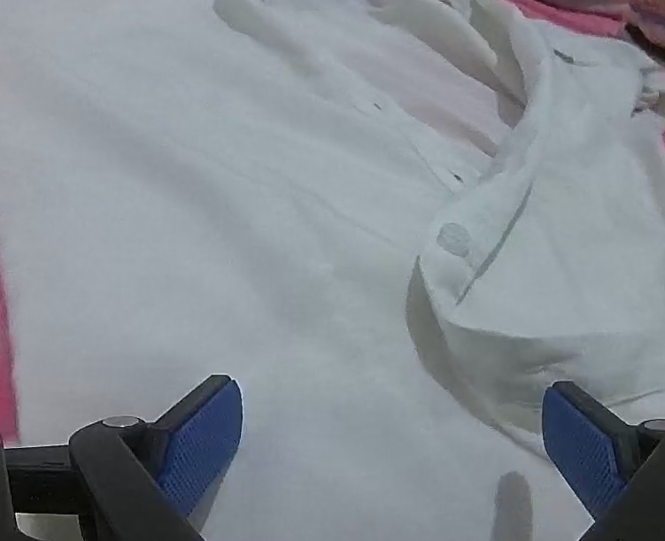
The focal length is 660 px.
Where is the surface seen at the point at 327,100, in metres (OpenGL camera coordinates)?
(-0.003, 0.080, -0.306)

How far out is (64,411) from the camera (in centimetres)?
14.7

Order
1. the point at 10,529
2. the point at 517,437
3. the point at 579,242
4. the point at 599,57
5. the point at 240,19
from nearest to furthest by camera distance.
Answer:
the point at 10,529
the point at 517,437
the point at 579,242
the point at 240,19
the point at 599,57

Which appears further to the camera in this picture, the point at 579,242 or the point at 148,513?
the point at 579,242

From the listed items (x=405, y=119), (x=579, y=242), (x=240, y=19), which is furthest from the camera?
(x=240, y=19)

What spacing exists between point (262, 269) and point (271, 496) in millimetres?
78

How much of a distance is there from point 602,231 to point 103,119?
8.47 inches

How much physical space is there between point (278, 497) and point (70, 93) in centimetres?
18.9

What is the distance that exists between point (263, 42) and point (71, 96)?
5.02 inches

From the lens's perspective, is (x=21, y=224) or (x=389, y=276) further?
(x=389, y=276)

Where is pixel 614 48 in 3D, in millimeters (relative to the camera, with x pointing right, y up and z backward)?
(229, 182, -490)

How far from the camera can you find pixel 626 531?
6.9 centimetres

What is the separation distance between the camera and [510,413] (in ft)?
0.60

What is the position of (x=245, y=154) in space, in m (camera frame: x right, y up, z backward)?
(-0.034, 0.044, -0.253)

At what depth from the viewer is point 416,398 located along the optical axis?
179 mm

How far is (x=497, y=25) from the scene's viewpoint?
410mm

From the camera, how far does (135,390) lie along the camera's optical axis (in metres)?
0.16

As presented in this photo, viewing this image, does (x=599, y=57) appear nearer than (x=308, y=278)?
No

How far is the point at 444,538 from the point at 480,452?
0.098 ft

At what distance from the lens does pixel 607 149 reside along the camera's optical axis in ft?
1.14

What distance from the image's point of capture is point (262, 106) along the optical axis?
0.29 metres

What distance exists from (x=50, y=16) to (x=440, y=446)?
0.915ft

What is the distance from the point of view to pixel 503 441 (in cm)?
17.5
